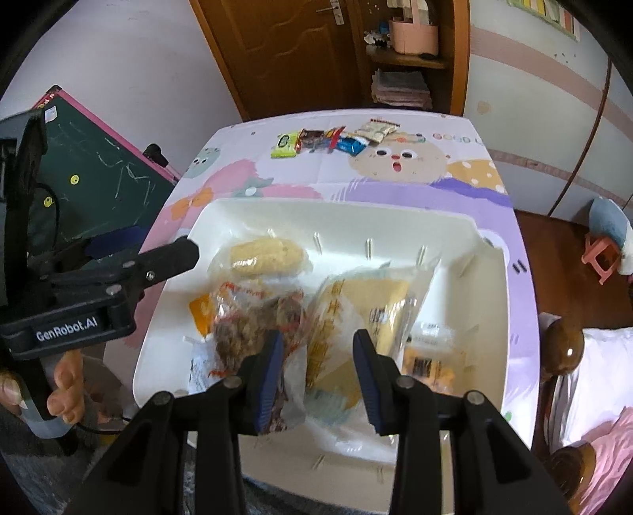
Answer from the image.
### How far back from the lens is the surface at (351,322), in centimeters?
18.4 centimeters

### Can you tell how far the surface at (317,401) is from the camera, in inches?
6.9 inches

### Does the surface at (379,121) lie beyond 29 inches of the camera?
no

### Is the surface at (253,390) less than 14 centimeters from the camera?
yes

